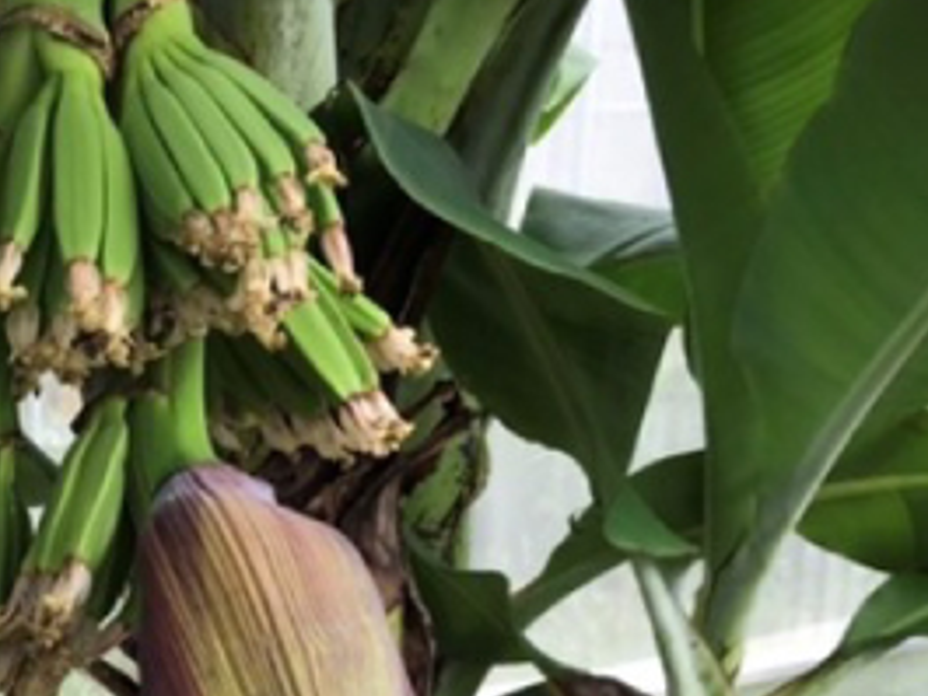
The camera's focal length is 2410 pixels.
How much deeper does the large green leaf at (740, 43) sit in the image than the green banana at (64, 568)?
About 0.64 meters further away.

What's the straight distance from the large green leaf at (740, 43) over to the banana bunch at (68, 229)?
Around 0.80 meters.

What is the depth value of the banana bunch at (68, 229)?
Around 0.96 meters.

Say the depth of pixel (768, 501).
Roughly 1.55 meters.

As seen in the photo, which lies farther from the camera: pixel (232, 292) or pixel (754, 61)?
pixel (754, 61)

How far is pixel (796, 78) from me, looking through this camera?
1.63 meters.

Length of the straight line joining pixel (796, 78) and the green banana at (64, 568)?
I'd say 0.85 meters.

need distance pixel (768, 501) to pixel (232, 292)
My estimate is 0.66 meters.

